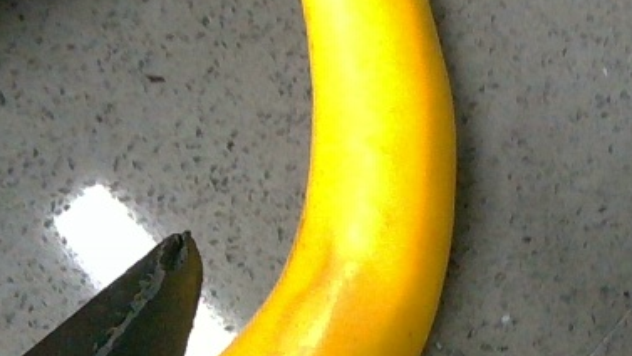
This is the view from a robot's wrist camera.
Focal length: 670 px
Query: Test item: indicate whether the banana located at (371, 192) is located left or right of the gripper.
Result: Left.
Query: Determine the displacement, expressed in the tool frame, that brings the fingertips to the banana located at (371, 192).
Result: 1.4 centimetres to the left, then 3.1 centimetres down, then 5.3 centimetres forward.
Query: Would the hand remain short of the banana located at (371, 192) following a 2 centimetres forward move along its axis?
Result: Yes.
